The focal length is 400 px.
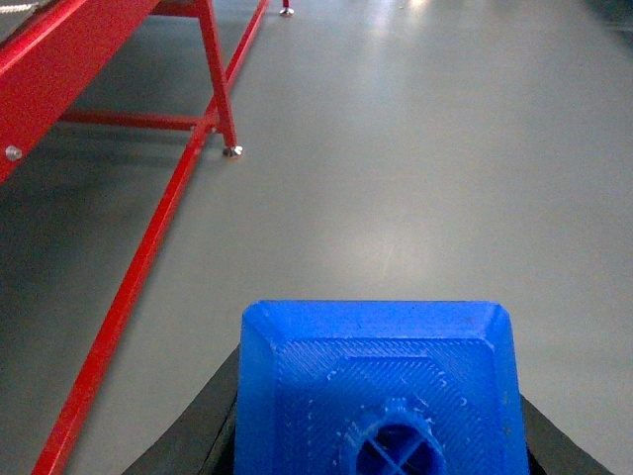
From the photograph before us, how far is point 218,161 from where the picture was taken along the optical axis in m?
1.601

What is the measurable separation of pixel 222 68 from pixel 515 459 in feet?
4.776

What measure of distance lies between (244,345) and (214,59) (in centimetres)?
140.8

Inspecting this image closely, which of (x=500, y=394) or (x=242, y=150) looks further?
(x=242, y=150)

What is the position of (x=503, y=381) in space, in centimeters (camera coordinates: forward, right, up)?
(6.3, 2.9, -2.2)

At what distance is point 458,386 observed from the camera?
6.2cm

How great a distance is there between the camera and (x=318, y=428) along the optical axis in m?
0.061

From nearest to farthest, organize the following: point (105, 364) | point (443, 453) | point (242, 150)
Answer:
point (443, 453), point (105, 364), point (242, 150)

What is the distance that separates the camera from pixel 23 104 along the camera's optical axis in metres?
0.542

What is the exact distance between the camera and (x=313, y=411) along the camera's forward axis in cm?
6.1

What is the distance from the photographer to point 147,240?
1.147m

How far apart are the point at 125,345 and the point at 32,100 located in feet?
2.445

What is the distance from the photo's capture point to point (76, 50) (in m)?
0.636

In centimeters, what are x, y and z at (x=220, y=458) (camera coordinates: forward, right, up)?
(6.2, -1.6, -3.3)

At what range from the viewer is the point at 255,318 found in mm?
67

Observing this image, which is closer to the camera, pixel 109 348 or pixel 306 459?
pixel 306 459

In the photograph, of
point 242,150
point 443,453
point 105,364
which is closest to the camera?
point 443,453

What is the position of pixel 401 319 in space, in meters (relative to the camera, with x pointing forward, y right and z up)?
(0.067, 0.013, -0.012)

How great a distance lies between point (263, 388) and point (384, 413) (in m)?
0.019

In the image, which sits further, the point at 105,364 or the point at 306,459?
the point at 105,364

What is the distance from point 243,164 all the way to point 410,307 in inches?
62.87

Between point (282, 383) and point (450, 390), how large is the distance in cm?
2.6

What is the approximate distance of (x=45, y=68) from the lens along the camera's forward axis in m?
0.575
